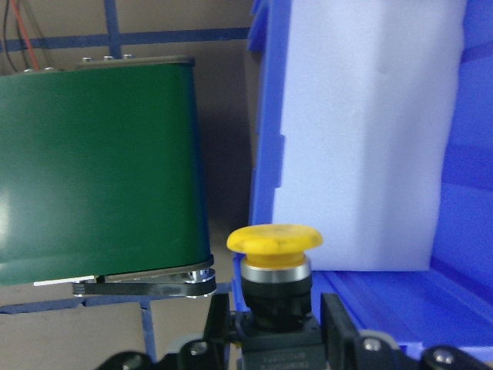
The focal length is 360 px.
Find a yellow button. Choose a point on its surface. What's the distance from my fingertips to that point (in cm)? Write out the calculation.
Where the fingertips would meet: at (274, 314), depth ~ 16.0 cm
Yellow button: at (271, 246), depth ~ 14.7 cm
Forward = object depth - fingertip depth = 14.7 - 16.0 = -1.3 cm
Right of the fingertips ~ -0.2 cm
Down from the fingertips ~ -3.3 cm
Distance = sqrt(forward**2 + right**2 + down**2) = sqrt((-1.3)**2 + (-0.2)**2 + (-3.3)**2) = 3.6 cm
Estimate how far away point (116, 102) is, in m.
0.253
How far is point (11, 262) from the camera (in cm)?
26.1
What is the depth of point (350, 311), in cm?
27.4
